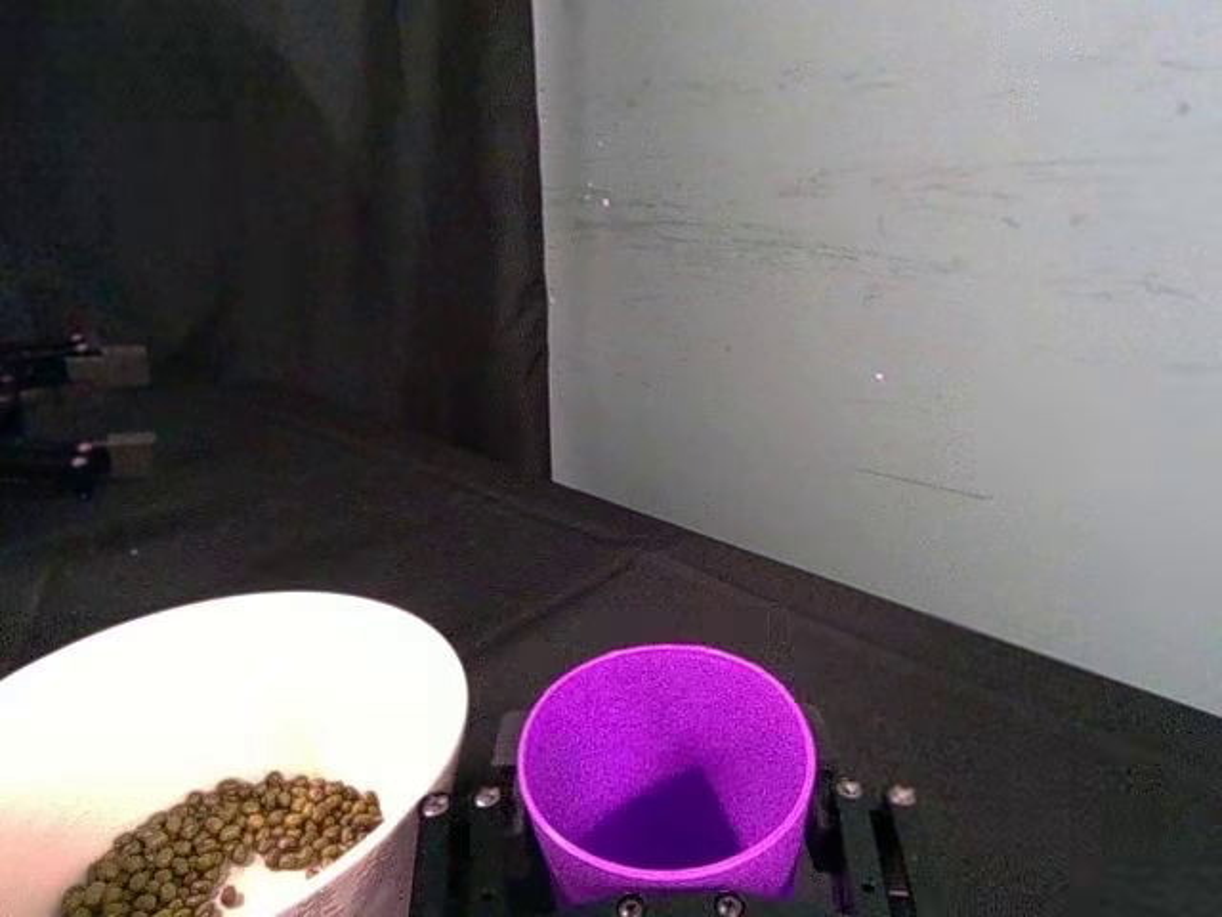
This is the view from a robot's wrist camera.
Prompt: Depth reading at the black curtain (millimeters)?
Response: 810 millimetres

